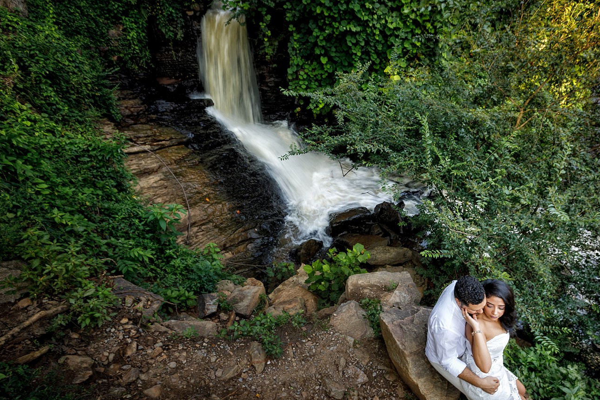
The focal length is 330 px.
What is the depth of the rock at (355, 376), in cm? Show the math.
Endpoints: (347, 367), (363, 383)
Real size ~ 23.7 cm
Size in pixels = sqrt((363 - 347)**2 + (383 - 367)**2) = 23 px
Depth = focal length * real size / size in pixels = 330 * 23.7 / 23 = 340.0 cm
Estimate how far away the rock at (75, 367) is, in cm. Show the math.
Endpoints: (58, 361), (94, 361)
Real size ~ 32.8 cm
Size in pixels = 94 - 58 = 36 px
Depth = focal length * real size / size in pixels = 330 * 32.8 / 36 = 300.7 cm
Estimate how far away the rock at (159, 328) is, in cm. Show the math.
Endpoints: (148, 329), (171, 330)
Real size ~ 25.7 cm
Size in pixels = sqrt((171 - 148)**2 + (330 - 329)**2) = 23 px
Depth = focal length * real size / size in pixels = 330 * 25.7 / 23 = 368.7 cm
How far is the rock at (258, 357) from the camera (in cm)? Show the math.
Endpoints: (253, 341), (259, 374)
Real size ~ 35.6 cm
Size in pixels = sqrt((259 - 253)**2 + (374 - 341)**2) = 34 px
Depth = focal length * real size / size in pixels = 330 * 35.6 / 34 = 345.5 cm
